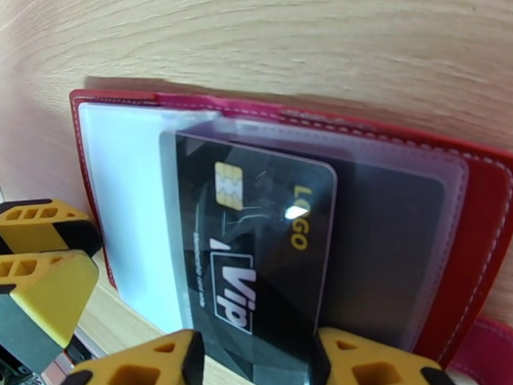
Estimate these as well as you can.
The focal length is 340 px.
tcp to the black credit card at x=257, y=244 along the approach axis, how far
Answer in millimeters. ~9 mm
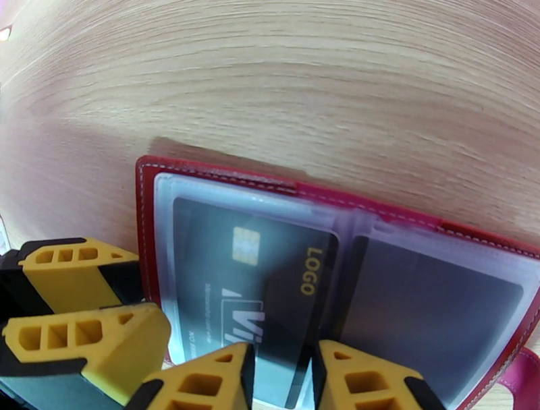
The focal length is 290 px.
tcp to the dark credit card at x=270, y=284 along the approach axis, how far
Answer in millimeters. ~10 mm
